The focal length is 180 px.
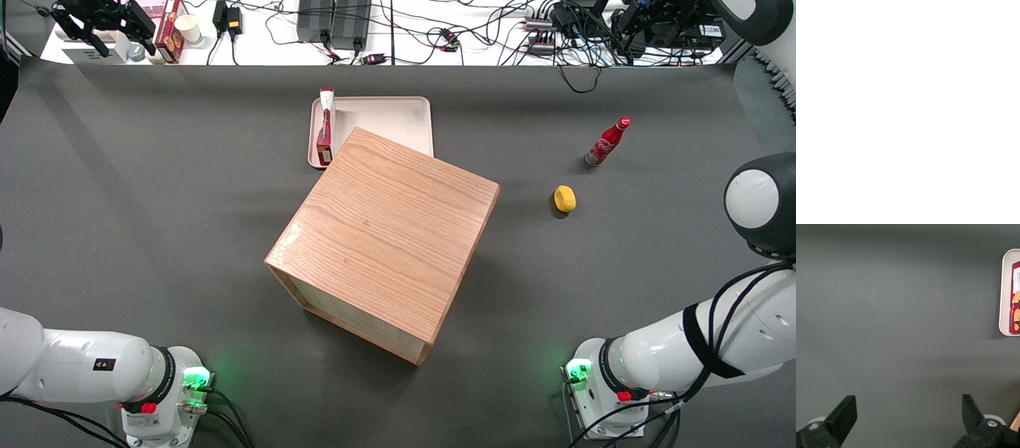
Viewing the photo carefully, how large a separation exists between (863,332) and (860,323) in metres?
0.031

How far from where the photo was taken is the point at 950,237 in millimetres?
538

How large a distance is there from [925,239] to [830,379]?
1.769ft

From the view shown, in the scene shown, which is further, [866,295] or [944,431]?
[944,431]

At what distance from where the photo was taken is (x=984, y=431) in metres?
0.093

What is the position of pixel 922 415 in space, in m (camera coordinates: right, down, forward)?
(0.049, 0.274, 0.618)

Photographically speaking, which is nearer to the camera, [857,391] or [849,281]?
[849,281]

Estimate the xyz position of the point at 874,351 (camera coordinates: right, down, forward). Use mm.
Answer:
(-109, 50, 598)

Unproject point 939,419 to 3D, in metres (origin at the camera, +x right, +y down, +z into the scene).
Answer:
(0.111, 0.290, 0.617)

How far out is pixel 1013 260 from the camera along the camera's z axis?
53.3 cm

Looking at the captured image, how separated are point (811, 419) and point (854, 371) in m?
0.235

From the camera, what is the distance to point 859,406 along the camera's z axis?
2.059 ft

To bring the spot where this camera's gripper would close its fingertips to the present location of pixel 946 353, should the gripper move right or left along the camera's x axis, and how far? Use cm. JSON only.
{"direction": "right", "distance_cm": 12.5}

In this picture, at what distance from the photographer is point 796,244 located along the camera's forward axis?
0.570 m

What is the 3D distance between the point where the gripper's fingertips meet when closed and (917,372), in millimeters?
442

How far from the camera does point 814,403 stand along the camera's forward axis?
636 millimetres

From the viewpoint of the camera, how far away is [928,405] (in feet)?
2.009

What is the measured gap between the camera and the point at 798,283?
1.918 feet

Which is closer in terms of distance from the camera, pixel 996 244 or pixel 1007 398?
pixel 996 244

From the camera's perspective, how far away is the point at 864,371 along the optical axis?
1.998 feet

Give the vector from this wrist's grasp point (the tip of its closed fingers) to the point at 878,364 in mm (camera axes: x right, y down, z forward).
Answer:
(-97, 39, 440)

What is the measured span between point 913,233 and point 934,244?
7.3 cm

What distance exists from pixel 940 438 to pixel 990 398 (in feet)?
0.746

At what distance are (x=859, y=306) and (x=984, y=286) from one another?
1.308ft

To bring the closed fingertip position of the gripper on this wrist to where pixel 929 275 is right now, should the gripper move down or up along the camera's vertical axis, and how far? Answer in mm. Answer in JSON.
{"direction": "up", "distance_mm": 241}
